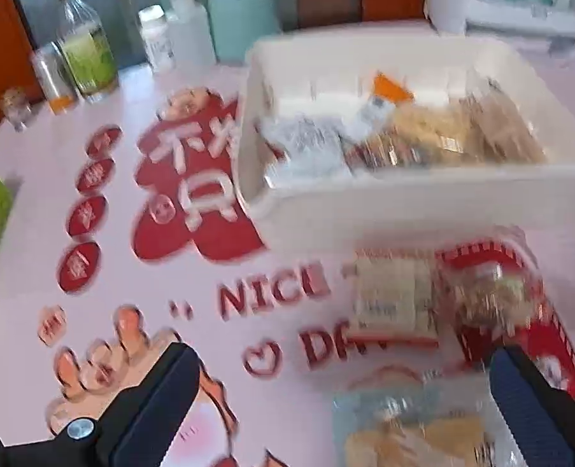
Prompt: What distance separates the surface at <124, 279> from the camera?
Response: I'd say 34 cm.

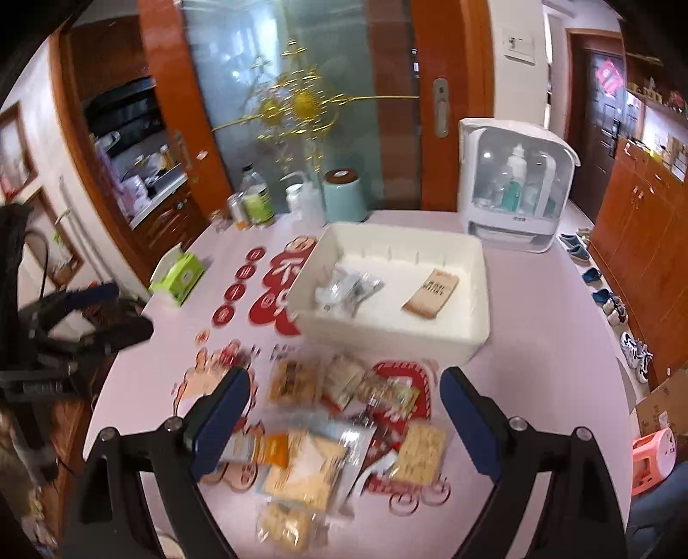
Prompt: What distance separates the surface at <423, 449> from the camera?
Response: I'd say 28 cm.

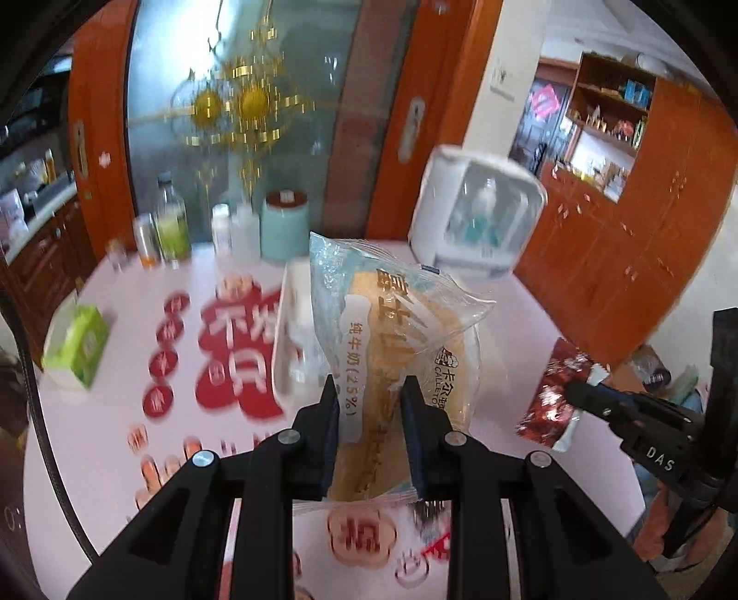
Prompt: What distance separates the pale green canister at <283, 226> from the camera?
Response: I'd say 52 cm.

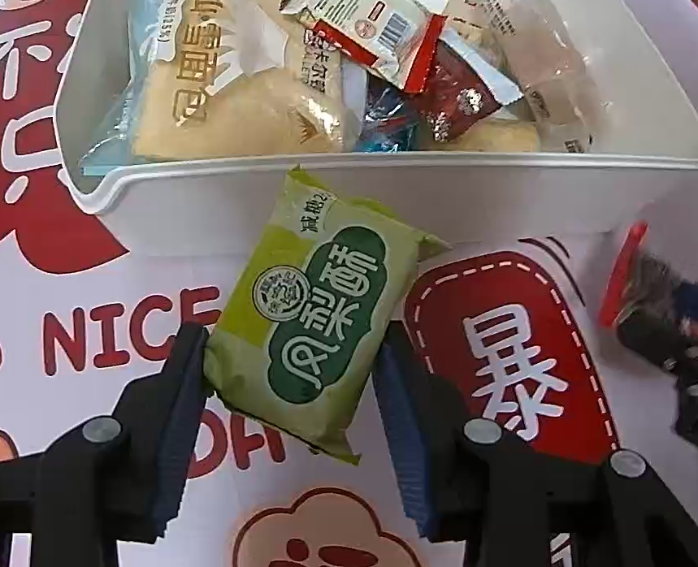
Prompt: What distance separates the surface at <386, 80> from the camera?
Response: I'd say 23 cm.

